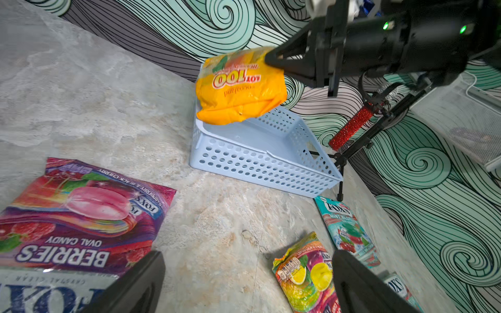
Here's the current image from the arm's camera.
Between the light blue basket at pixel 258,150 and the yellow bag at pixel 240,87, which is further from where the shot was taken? The light blue basket.
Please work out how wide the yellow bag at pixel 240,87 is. Approximately 14 cm.
